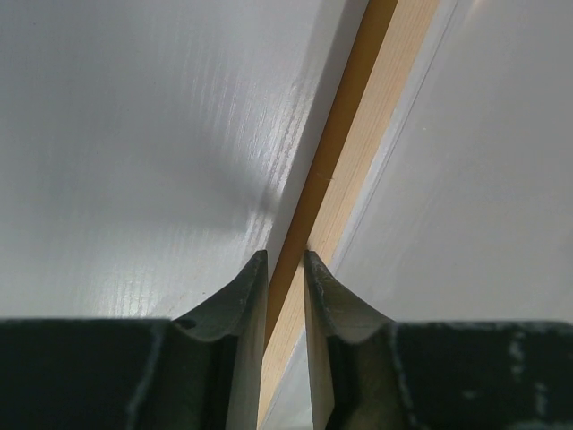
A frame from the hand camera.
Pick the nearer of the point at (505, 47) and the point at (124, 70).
The point at (124, 70)
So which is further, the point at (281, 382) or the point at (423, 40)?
The point at (281, 382)
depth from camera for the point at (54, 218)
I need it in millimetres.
131 mm
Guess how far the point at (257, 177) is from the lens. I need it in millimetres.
148 mm
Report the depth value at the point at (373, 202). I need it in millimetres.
173 mm
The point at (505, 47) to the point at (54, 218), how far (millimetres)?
201 mm
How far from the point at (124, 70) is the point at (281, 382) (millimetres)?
190 mm
